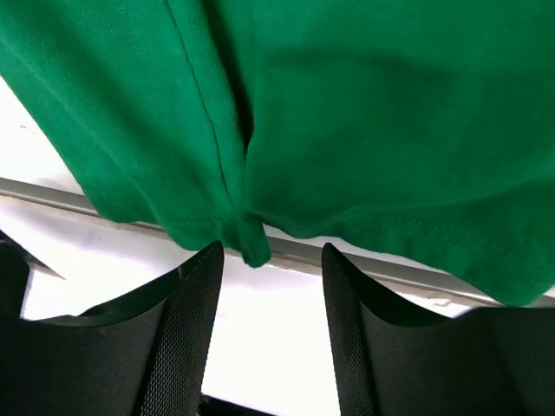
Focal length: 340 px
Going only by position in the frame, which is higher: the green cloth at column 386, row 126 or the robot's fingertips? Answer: The green cloth at column 386, row 126 is higher in the frame.
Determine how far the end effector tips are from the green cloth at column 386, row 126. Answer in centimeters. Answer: My estimate: 7.4cm.
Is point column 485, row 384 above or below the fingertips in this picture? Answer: In the picture, point column 485, row 384 is below the fingertips.
